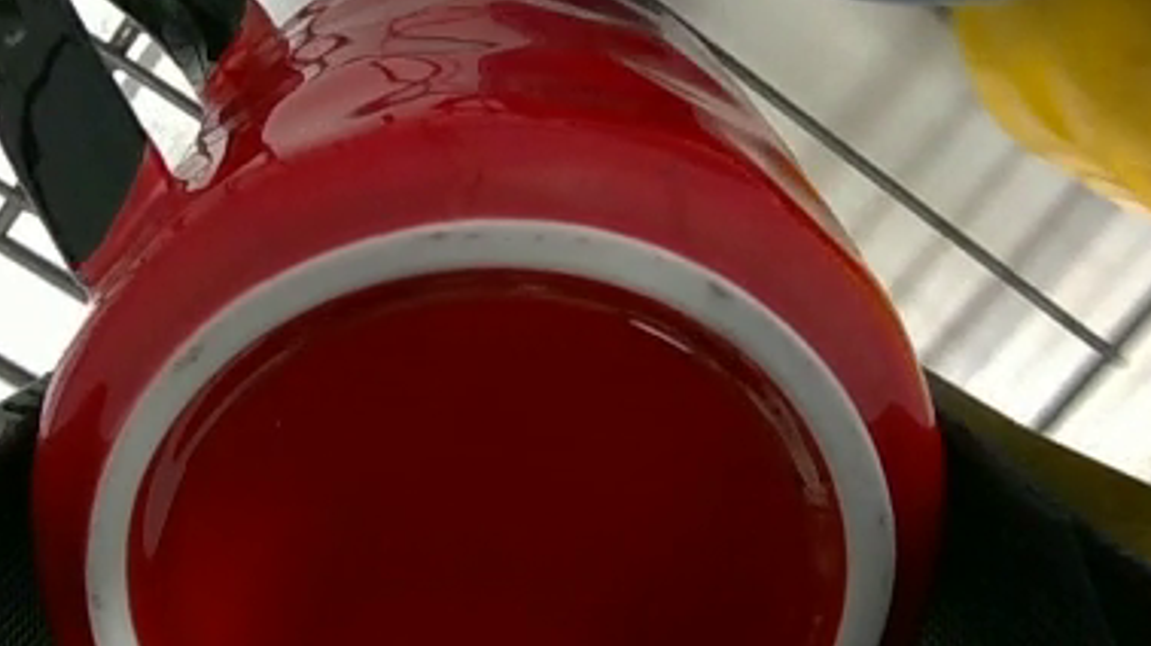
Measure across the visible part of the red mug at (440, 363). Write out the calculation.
Physical size ≈ 7.0 cm
Endpoints: (44, 422), (885, 298)
Size in the image = √((885 - 44)² + (422 - 298)²) = 850 px
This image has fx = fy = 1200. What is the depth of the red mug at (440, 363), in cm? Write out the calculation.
Depth = focal length · physical size / size in the image = 1200 · 7.0 / 850 = 9.9 cm
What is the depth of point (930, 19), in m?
0.230
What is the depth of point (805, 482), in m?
0.100
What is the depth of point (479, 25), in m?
0.123
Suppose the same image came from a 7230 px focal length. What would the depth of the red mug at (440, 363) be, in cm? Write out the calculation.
Depth = focal length · physical size / size in the image = 7230 · 7.0 / 850 = 59.5 cm
